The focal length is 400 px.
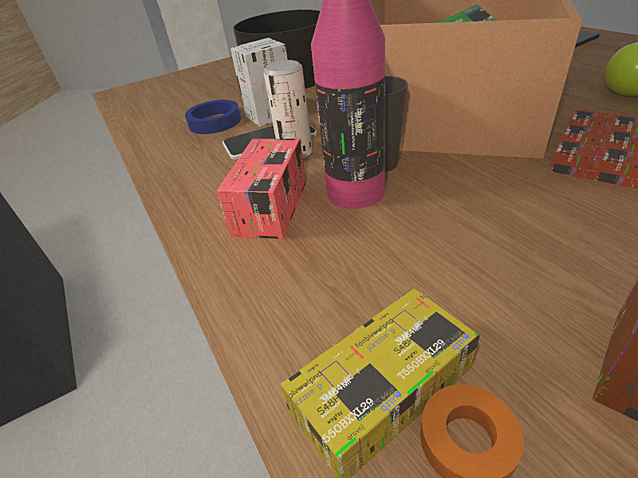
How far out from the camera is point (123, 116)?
2.733 feet

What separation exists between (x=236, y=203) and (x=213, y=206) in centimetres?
10.3

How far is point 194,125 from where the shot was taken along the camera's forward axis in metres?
0.720

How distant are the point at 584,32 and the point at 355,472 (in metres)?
1.071

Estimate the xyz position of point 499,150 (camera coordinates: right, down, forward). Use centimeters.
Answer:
(25.1, -12.2, 56.0)

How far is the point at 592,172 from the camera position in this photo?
0.495 metres

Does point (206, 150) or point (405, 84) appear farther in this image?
point (206, 150)

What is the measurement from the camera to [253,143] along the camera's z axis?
52.6 cm

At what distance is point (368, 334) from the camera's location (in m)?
0.306

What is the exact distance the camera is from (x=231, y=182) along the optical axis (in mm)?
454

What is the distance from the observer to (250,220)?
1.520 ft

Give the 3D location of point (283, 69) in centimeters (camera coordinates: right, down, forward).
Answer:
(-4.7, -22.2, 53.0)

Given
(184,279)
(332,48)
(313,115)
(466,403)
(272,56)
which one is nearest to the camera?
(466,403)

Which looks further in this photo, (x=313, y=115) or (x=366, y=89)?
(x=313, y=115)

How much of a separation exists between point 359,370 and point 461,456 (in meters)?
0.082

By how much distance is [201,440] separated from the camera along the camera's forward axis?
1163mm

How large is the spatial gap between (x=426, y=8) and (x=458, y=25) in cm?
40.2

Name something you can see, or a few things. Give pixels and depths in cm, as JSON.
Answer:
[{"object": "box", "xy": [253, 76], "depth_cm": 66.8}]
